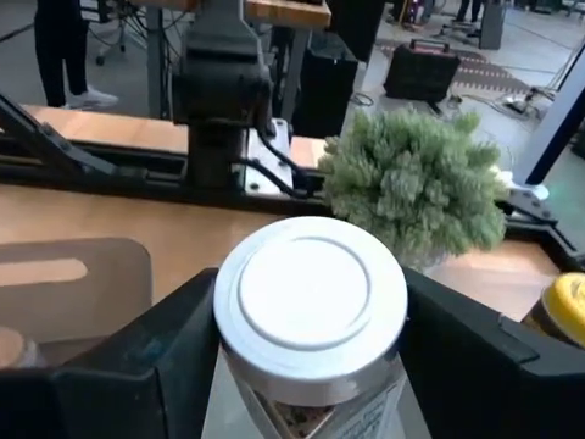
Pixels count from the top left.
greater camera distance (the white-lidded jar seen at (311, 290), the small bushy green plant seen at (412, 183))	the small bushy green plant
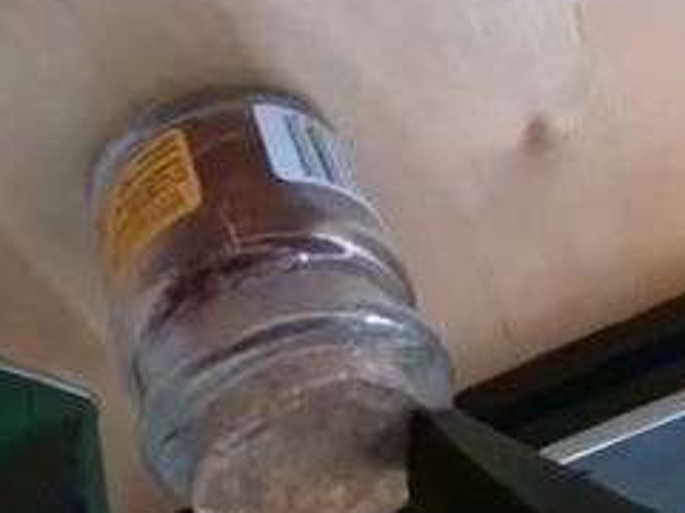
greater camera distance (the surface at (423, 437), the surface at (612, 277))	the surface at (612, 277)
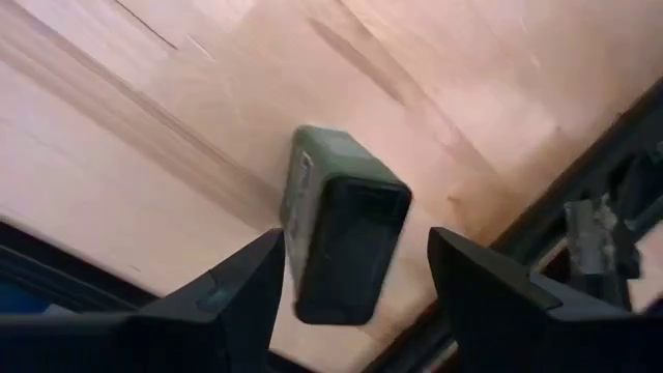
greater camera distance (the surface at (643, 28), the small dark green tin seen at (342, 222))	the surface at (643, 28)
